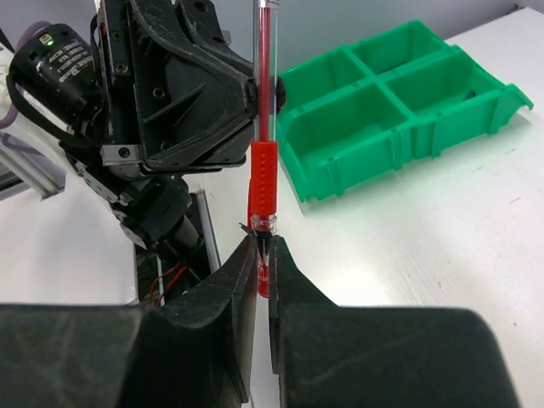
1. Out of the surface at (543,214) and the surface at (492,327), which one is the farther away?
the surface at (543,214)
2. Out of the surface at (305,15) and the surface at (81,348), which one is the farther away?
the surface at (305,15)
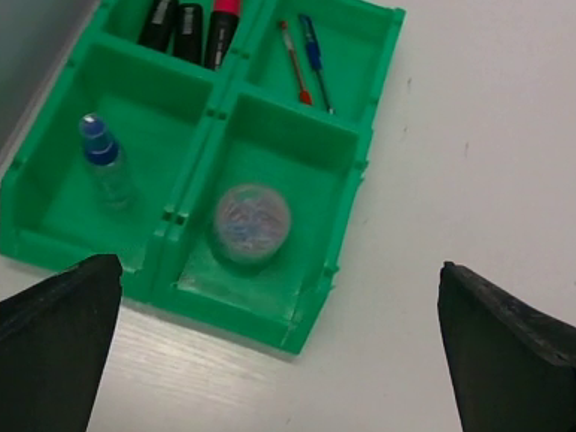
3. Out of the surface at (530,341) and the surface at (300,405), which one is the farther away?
the surface at (300,405)
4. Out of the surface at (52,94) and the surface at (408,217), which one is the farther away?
the surface at (408,217)
